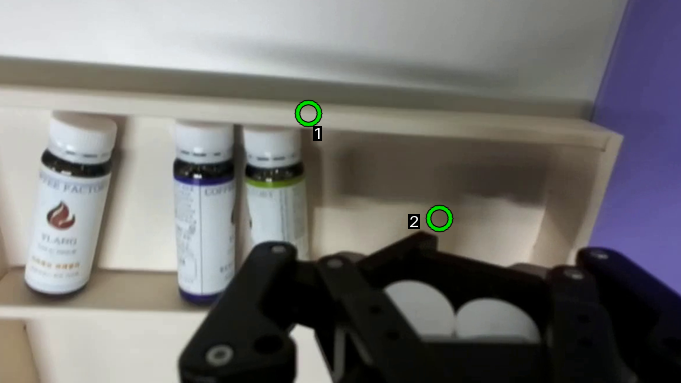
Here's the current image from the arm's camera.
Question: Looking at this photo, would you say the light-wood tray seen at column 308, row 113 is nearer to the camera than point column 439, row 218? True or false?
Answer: true

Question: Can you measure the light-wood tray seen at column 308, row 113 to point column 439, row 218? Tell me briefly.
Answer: ~8.1 centimetres

